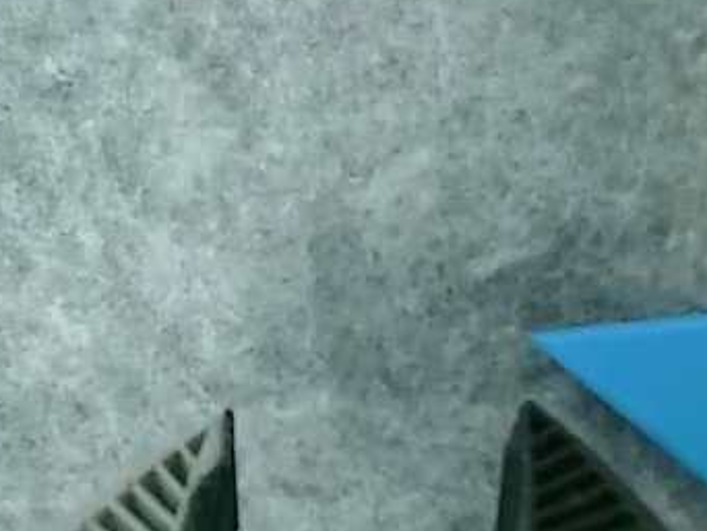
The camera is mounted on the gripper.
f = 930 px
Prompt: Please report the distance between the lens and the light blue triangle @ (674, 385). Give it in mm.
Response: Depth: 149 millimetres.

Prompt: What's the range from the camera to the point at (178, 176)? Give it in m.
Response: 0.162 metres from the camera.

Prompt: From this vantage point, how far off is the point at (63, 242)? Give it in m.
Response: About 0.162 metres from the camera.

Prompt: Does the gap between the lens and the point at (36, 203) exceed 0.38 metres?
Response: Nope

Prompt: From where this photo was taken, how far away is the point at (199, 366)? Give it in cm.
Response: The camera is 15.9 centimetres from the point at (199, 366).

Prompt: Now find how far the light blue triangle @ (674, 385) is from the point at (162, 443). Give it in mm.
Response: I'd say 85 millimetres.

